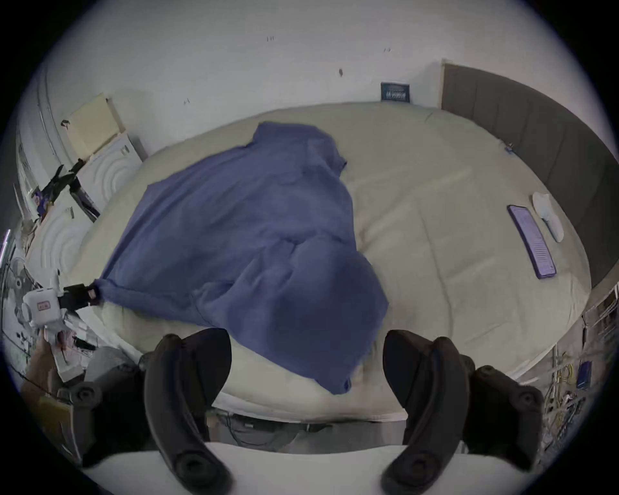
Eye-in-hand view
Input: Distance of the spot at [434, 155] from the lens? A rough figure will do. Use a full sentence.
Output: The spot at [434, 155] has a depth from the camera of 32 cm.
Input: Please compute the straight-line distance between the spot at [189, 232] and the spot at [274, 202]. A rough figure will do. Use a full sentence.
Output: distance from the spot at [189, 232] to the spot at [274, 202] is roughly 17 cm
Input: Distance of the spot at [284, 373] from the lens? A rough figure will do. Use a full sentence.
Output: The range from the camera to the spot at [284, 373] is 16 cm.
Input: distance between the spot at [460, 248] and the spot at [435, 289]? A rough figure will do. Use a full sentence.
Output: The direct distance between the spot at [460, 248] and the spot at [435, 289] works out to 8 cm.
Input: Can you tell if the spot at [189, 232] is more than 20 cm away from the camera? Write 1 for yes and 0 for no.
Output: 1
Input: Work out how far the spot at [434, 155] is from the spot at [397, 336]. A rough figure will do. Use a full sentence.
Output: Taking depth into account, the spot at [434, 155] and the spot at [397, 336] are 42 cm apart.
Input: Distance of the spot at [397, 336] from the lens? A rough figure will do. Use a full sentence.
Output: The range from the camera to the spot at [397, 336] is 9 cm.
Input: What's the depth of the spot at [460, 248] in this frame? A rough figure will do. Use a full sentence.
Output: The picture puts the spot at [460, 248] at a depth of 19 cm.
